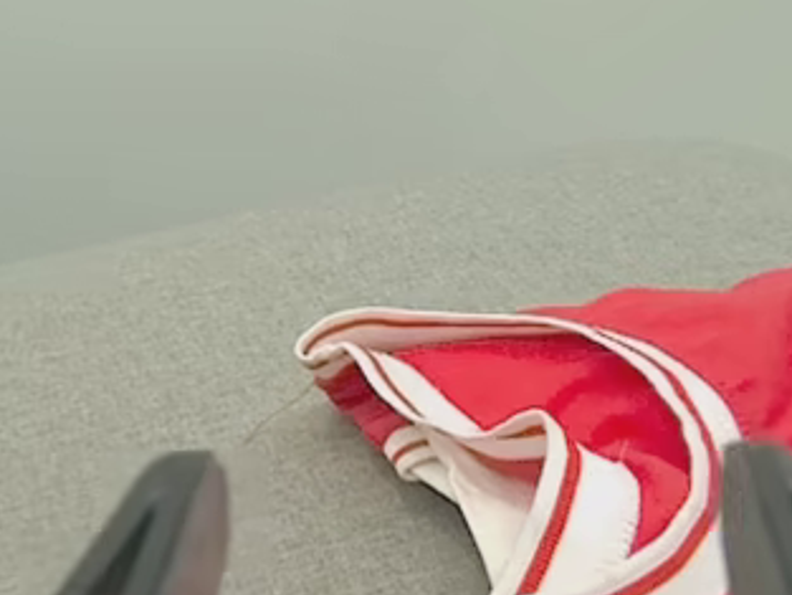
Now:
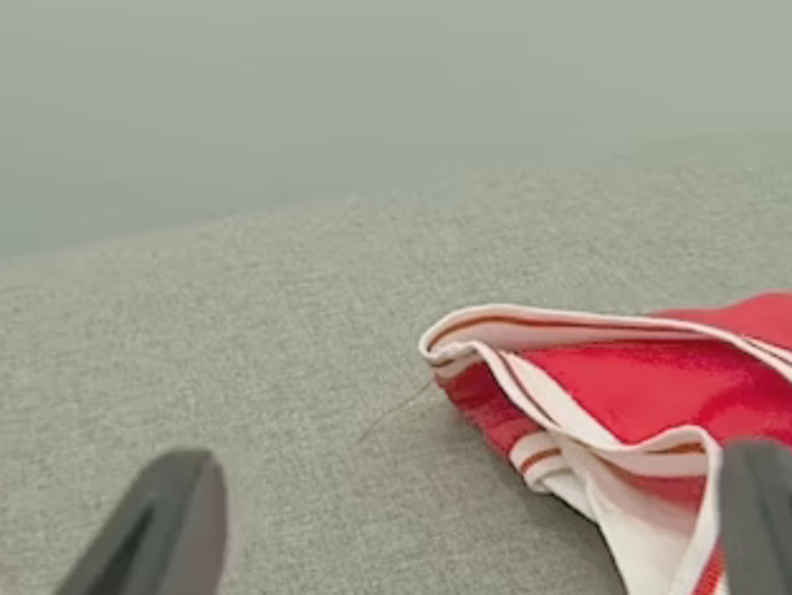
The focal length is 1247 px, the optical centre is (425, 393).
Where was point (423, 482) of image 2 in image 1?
[305, 478]
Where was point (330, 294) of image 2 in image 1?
[221, 306]
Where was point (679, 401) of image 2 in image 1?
[535, 390]
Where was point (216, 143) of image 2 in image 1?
[124, 166]
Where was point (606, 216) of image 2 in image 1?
[487, 222]
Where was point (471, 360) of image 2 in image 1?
[345, 361]
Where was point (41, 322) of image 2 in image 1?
out of view
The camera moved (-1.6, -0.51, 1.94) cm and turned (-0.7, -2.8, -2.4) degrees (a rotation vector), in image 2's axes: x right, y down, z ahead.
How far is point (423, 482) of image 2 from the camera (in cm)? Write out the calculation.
In image 1: (305, 478)
Lens distortion: small
Without the rotation = (305, 478) rotated by (0.7, 2.8, 2.4) degrees = (363, 459)
Parallax in x = 363 - 423 = -60 px
Pixels from centre = 363 - 425 = -62 px
Depth = (focal length × move right - pixels from centre × move ahead) / parallax = (1247 × (-1.6) - (-62) × 1.94) / (-60) = (-1995.2 - (-120.28)) / (-60) = -1874.92 / (-60) = 31.2 cm
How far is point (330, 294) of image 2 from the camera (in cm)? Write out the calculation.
In image 1: (221, 306)
Lens distortion: small
Without the rotation = (221, 306) rotated by (0.7, 2.8, 2.4) degrees = (287, 284)
Parallax in x = 287 - 330 = -43 px
Pixels from centre = 287 - 425 = -138 px
Depth = (focal length × move right - pixels from centre × move ahead) / parallax = (1247 × (-1.6) - (-138) × 1.94) / (-43) = (-1995.2 - (-267.72)) / (-43) = -1727.48 / (-43) = 40.2 cm
